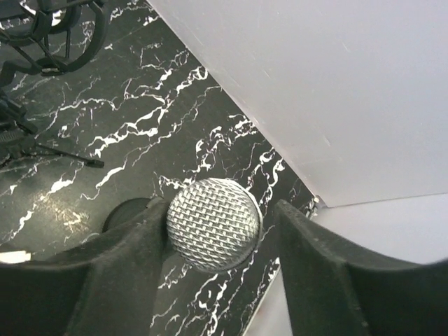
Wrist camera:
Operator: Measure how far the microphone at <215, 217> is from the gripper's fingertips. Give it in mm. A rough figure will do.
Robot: That's about 19 mm.
